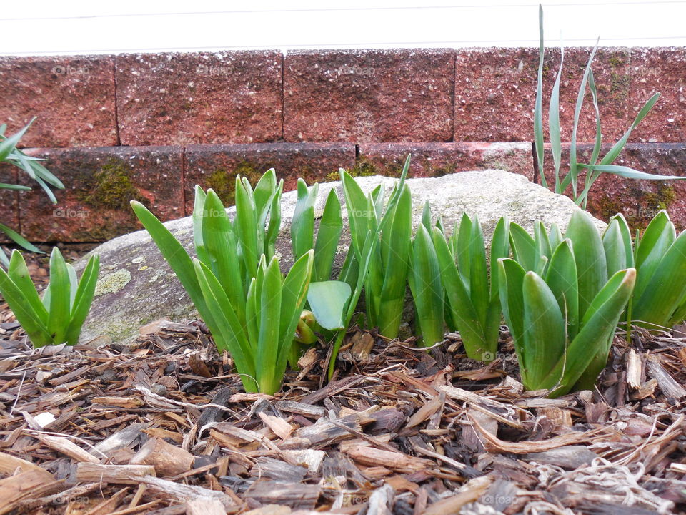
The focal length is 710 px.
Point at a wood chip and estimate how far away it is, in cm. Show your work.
Location: (113, 473)
Opposite edges: (76, 473), (154, 473)
Size in the image = 154 - 76 = 78 px
Actual size ≈ 6.7 cm
Depth = focal length · actual size / size in the image = 710 · 6.7 / 78 = 61.0 cm
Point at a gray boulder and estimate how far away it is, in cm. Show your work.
Location: (161, 291)
Opposite edges: (97, 291), (572, 202)
Size in the image = √((572 - 97)² + (291 - 202)²) = 483 px
Actual size ≈ 64.3 cm
Depth = focal length · actual size / size in the image = 710 · 64.3 / 483 = 94.5 cm
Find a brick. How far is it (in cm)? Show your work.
Location: (443, 158)
Opposite edges: (357, 159), (532, 157)
Size in the image = √((532 - 357)² + (159 - 157)²) = 175 px
Actual size ≈ 31.8 cm
Depth = focal length · actual size / size in the image = 710 · 31.8 / 175 = 129.0 cm
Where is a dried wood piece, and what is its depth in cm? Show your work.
Location: (533, 444)
Opposite edges: (486, 441), (597, 434)
Size in the image = √((597 - 486)² + (441 - 434)²) = 111 px
Actual size ≈ 9.7 cm
Depth = focal length · actual size / size in the image = 710 · 9.7 / 111 = 62.0 cm
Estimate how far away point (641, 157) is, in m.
1.287
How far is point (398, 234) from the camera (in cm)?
73.1
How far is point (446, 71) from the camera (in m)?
1.326
